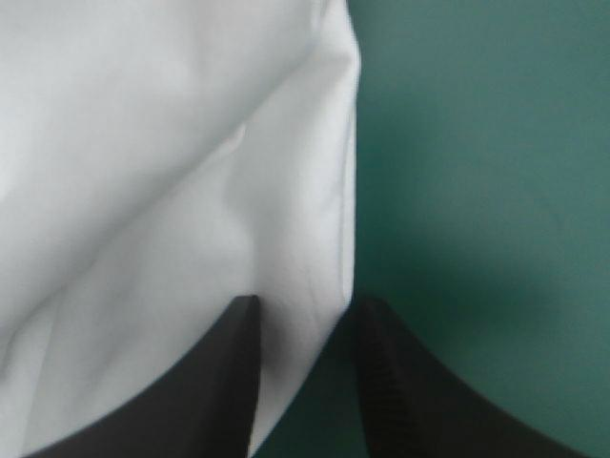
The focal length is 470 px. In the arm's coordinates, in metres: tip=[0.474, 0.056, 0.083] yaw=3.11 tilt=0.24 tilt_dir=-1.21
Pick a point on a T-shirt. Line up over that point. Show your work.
T-shirt: at (143, 171)
Where the gripper would land: (309, 330)
Error right in the picture ~ -0.039 m
Error up in the picture ~ 0.041 m
Picture right, in the arm's axes = (cos(yaw), sin(yaw)) = (cos(3.11), sin(3.11)) = (-1.000, 0.032)
Picture up, in the arm's axes = (-sin(yaw), cos(yaw)) = (-0.032, -1.000)
Move = error right * picture right + error up * picture up = -0.039 * (-1.000, 0.032) + 0.041 * (-0.032, -1.000) = (0.038, -0.042) m
New position = tip + move = (0.474, 0.056) + (0.038, -0.042) = (0.512, 0.014) m
Length of the move = sqrt(0.038**2 + (-0.042)**2) = 0.057 m
Already lined up (within 0.02 m)? 0.057 >= 0.02, so no
